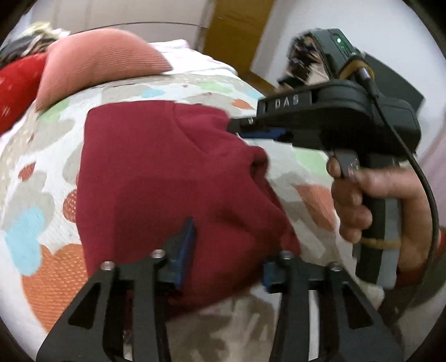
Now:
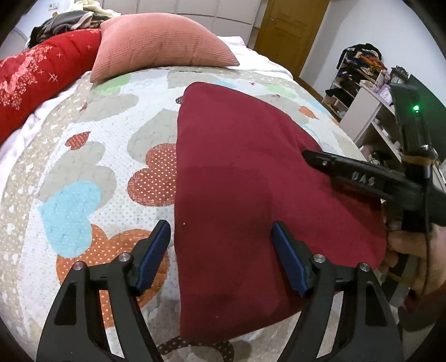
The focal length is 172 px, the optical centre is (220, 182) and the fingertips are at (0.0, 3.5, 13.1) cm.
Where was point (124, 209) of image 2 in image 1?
[60, 228]
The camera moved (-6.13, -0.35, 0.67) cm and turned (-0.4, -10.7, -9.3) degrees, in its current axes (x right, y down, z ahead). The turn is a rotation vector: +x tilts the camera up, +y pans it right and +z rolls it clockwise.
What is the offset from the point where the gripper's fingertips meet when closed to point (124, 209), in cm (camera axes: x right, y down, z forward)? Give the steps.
Same point in image 1: (60, 228)
Lens distortion: too large to triangulate
Depth ≈ 14.4 cm
Right of the camera ≈ -9.2 cm
Down from the camera ≈ 2.6 cm
Offset = (right, down, depth) − fingertips = (-9.2, 2.6, 14.4) − (0.0, 3.5, 13.1) = (-9.2, -0.9, 1.3) cm
Would the fingertips close on that exact spot? no
